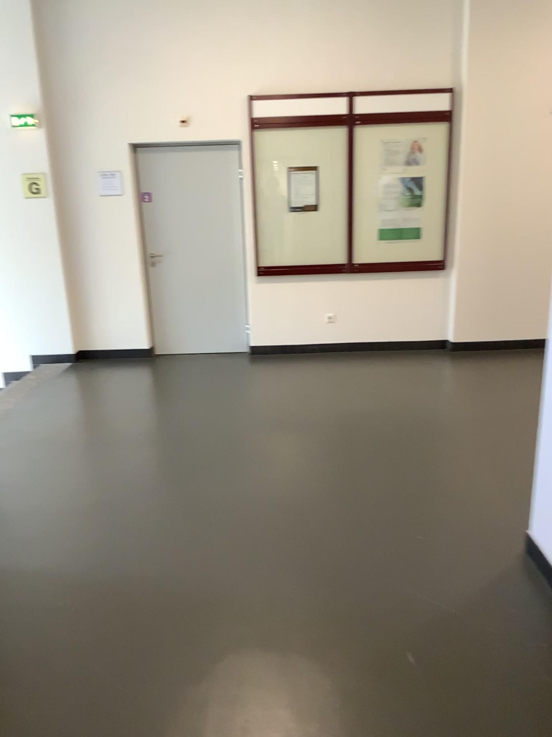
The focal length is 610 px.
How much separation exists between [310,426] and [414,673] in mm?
2252

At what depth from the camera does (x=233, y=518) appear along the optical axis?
118 inches

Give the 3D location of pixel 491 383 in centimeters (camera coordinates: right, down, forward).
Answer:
(175, 18, 491)

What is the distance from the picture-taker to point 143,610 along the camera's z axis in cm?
236

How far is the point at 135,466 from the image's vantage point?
362 cm

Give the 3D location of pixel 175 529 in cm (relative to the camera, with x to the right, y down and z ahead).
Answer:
(-48, 81, 291)

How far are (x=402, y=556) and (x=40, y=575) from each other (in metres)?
1.56

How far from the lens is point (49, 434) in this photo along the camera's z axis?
163 inches

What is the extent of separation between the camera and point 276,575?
2.55 meters

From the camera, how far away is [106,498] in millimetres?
3246

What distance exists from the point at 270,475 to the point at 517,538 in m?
1.34

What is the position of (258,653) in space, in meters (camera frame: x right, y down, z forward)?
(-0.06, 1.02, 2.12)

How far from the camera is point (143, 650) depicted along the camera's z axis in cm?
215

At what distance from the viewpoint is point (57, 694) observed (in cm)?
198

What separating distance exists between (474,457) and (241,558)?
1.65m

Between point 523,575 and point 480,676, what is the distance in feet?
2.07

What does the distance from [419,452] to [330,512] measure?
36.5 inches

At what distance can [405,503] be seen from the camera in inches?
122
